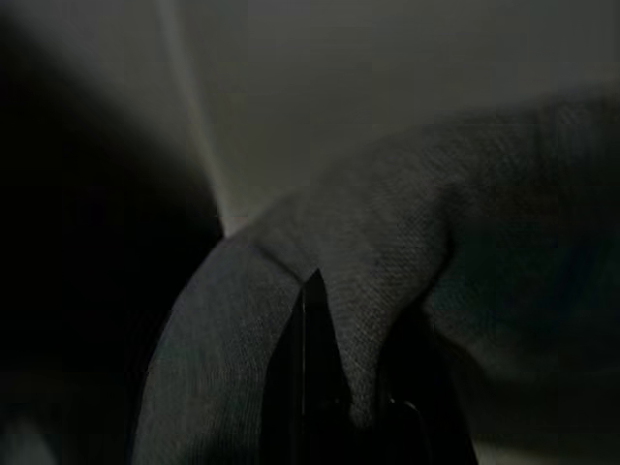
<question>Distance between the surface at column 233, row 331 and the surface at column 260, row 364 please
I need it in cm.</question>
<answer>1.3cm.</answer>
<question>Distance between the surface at column 181, row 385 and the surface at column 199, row 417 please
I need it in cm.</question>
<answer>1.2cm.</answer>
<question>Distance between the surface at column 552, row 207 and the surface at column 439, row 325 please
I need it in cm.</question>
<answer>3.2cm.</answer>
<question>What distance separates the surface at column 260, row 364 from the camera? I need it in cm.</question>
<answer>9.7cm.</answer>
<question>Camera-to-surface at column 181, row 385 range? I need it in cm.</question>
<answer>10.5cm.</answer>
